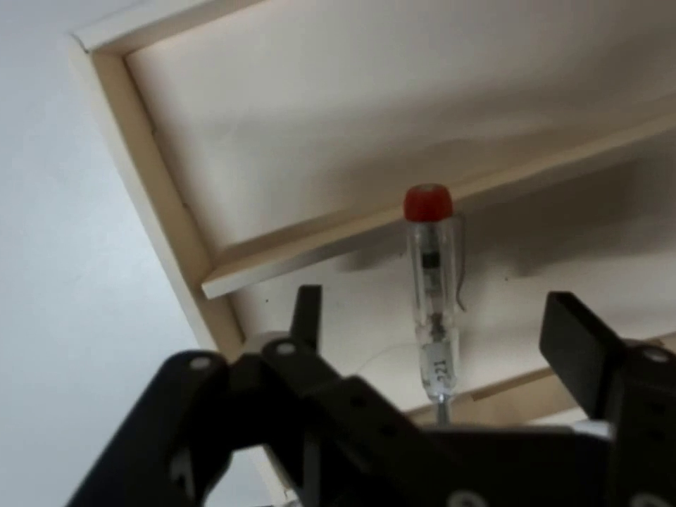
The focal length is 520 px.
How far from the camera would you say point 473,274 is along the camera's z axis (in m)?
0.204

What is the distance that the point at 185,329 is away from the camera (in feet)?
0.689

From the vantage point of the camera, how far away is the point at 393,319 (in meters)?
0.208

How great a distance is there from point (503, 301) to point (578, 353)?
6.8 centimetres

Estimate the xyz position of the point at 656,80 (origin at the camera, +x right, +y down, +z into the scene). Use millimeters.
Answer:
(114, -62, 184)

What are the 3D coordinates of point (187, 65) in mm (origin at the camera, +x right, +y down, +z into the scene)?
(-51, -64, 177)

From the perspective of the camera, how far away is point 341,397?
0.095m

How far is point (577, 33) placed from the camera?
0.178 meters

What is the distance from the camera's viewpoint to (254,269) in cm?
18.4

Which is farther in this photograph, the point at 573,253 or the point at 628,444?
the point at 573,253

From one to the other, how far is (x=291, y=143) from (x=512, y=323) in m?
0.114

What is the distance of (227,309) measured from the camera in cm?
20.1

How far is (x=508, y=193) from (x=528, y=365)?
77 millimetres

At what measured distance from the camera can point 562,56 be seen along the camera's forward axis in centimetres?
18.1

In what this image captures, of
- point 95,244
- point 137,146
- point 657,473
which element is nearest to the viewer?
point 657,473

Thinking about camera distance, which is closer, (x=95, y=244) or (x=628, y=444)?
(x=628, y=444)

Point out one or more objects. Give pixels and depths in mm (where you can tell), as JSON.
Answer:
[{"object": "divider", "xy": [325, 243], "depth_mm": 188}, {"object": "see-through tester pen", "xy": [429, 281]}]

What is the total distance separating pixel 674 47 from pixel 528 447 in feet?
0.533
